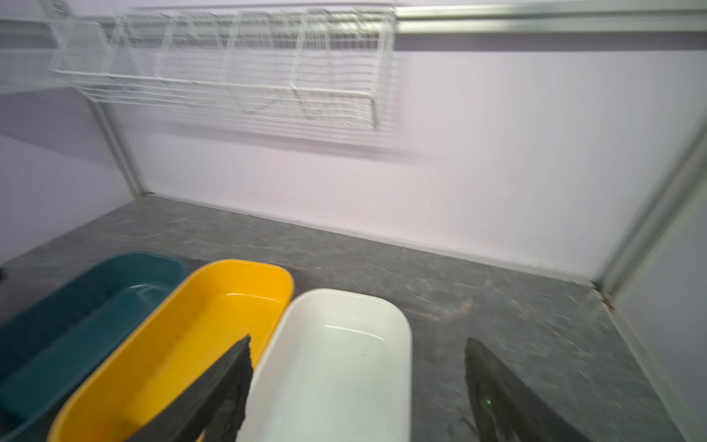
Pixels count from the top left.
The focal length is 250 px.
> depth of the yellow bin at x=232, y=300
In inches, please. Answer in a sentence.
It's roughly 16.4 inches from the lens.
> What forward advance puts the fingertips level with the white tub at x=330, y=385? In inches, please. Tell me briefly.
4.9 inches ahead.
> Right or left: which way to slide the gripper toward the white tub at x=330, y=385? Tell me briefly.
left
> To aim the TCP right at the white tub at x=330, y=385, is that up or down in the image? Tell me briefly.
Down in the wrist-cam view.
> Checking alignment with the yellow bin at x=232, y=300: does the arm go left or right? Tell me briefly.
Hmm, left.
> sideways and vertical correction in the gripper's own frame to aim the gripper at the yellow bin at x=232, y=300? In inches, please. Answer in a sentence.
It's 8.2 inches to the left and 8.8 inches down.
